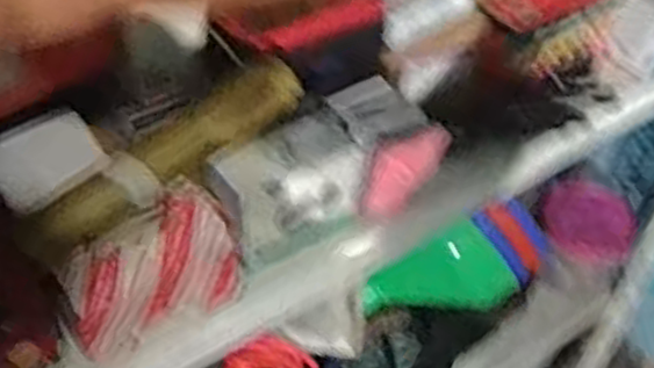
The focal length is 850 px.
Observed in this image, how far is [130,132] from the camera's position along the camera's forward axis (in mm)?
743

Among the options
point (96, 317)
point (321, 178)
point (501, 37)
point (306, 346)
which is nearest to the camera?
point (96, 317)

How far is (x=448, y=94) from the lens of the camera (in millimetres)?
852

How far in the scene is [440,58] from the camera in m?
0.840

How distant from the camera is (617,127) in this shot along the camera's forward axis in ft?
2.974

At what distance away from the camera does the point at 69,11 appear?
8.56 inches

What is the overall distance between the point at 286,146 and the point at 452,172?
0.221 metres

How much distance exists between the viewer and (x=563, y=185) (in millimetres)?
1269

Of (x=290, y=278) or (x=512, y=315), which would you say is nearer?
(x=290, y=278)

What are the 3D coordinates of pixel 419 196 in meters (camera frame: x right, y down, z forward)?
(0.087, 0.013, 0.829)

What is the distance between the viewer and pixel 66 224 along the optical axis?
62.3 cm

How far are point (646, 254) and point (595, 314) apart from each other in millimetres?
135

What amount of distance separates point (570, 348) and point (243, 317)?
34.11 inches

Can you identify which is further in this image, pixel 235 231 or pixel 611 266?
pixel 611 266

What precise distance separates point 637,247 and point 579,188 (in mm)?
121

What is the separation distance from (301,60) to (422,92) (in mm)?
171

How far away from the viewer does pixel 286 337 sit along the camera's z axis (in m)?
1.044

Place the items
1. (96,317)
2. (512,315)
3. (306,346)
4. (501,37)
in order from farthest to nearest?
(512,315) > (306,346) > (501,37) > (96,317)

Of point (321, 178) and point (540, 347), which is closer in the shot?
point (321, 178)

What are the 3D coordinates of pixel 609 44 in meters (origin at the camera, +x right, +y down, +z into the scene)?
(0.285, -0.141, 0.918)

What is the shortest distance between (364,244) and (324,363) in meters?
0.420

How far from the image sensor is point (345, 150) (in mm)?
710

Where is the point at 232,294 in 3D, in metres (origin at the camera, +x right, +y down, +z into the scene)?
(-0.079, 0.092, 0.706)
